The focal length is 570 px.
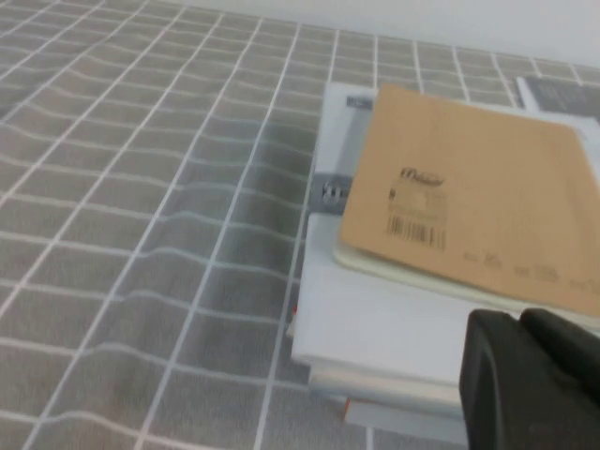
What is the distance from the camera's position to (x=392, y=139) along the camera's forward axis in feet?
1.157

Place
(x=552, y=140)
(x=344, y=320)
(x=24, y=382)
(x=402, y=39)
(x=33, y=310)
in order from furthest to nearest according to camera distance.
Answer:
1. (x=402, y=39)
2. (x=552, y=140)
3. (x=33, y=310)
4. (x=24, y=382)
5. (x=344, y=320)

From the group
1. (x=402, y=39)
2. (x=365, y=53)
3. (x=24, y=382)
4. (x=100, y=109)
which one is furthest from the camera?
(x=402, y=39)

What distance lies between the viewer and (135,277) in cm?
32.7

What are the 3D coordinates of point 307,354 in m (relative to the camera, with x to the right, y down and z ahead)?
(0.005, 0.048, 0.223)

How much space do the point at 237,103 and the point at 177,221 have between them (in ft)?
0.636

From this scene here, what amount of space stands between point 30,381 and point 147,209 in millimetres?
146

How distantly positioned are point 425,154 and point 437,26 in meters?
0.448

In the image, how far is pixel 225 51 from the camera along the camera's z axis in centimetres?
63.5

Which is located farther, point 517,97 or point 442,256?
point 517,97

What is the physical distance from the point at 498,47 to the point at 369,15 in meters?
0.168

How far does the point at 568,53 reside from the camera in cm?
72.1

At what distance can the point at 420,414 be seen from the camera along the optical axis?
24.7 cm

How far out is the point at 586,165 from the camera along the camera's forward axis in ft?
1.202

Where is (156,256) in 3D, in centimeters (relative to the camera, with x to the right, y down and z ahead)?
(-8.3, 1.4, 34.2)

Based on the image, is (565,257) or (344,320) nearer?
(344,320)

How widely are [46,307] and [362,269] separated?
0.553 feet

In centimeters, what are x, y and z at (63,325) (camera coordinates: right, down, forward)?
(-11.8, 4.8, 29.4)

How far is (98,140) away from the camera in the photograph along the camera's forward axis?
45.0 cm

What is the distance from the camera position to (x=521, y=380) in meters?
0.083

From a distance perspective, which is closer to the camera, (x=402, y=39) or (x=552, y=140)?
(x=552, y=140)

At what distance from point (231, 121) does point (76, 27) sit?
27.7cm

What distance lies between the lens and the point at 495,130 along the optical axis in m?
0.388
